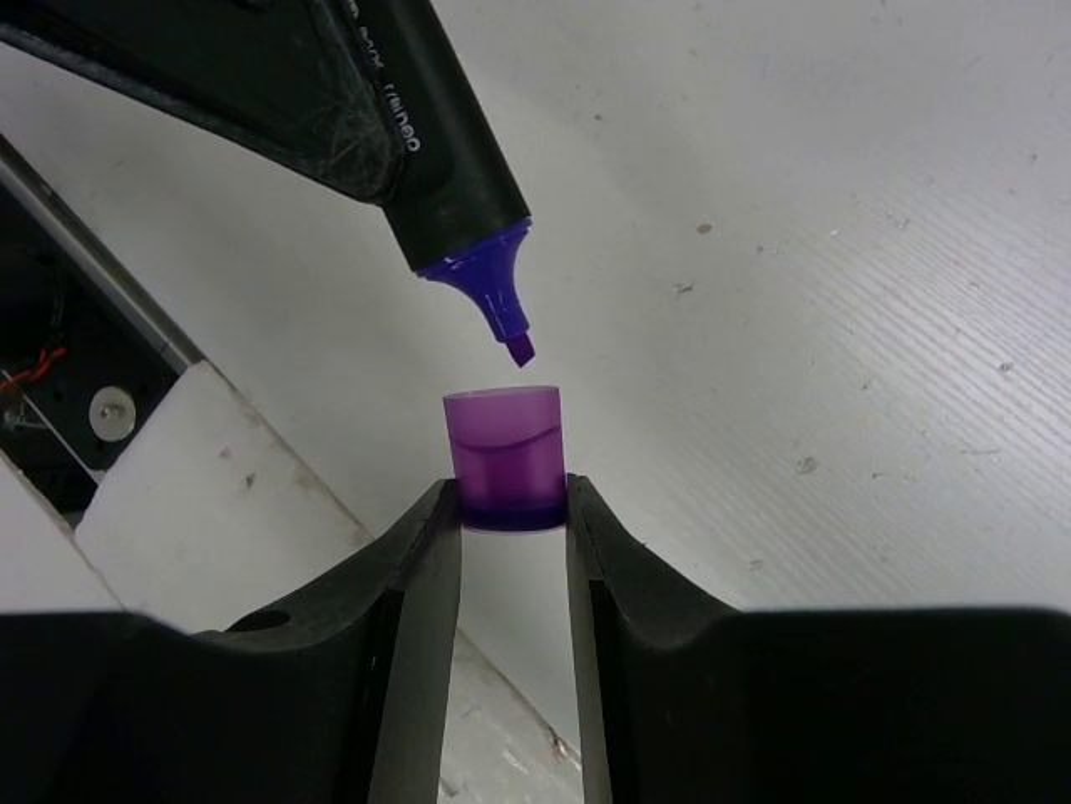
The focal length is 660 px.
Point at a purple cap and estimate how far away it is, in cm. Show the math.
Pixel: (504, 431)
Opposite edges: (501, 388), (510, 530)
Size in pixels = sqrt((510 - 501)^2 + (530 - 388)^2) = 142 px
Real size ≈ 3.0 cm
Depth = focal length * real size / size in pixels = 660 * 3.0 / 142 = 13.9 cm
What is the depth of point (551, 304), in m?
0.299
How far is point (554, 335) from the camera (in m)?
0.298
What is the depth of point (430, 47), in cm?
11.8
